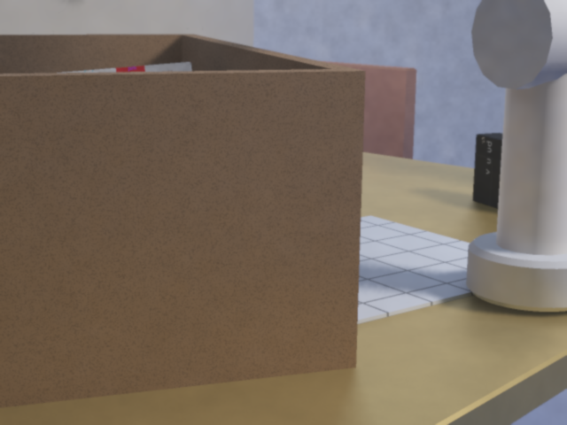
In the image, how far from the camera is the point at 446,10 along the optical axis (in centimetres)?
353.3

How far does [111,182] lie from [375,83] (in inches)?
63.51

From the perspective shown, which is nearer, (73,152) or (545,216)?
(73,152)

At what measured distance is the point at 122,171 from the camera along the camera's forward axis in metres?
0.511

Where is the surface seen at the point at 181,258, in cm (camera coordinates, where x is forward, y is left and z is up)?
(53.1, 5.4, -2.4)

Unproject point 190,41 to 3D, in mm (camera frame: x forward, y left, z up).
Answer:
(866, 81, 148)

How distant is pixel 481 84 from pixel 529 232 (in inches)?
119.15

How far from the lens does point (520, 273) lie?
0.669 metres

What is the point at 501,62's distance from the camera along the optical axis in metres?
0.663

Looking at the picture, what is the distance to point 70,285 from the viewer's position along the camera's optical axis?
1.690 feet

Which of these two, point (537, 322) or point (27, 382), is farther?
point (537, 322)

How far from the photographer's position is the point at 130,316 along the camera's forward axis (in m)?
0.529

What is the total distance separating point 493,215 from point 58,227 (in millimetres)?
561

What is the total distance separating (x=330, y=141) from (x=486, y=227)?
1.363 ft

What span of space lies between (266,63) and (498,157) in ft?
1.306

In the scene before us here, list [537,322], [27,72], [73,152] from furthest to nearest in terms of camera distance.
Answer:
[27,72], [537,322], [73,152]

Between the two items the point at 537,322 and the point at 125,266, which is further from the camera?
the point at 537,322

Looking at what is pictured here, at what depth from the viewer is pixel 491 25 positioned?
66.7 centimetres

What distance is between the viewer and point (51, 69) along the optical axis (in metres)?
0.865

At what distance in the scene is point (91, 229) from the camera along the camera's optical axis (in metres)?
0.512

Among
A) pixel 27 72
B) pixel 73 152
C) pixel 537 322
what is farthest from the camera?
pixel 27 72

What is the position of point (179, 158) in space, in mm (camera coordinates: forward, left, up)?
(519, 54, 28)

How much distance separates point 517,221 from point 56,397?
13.09 inches
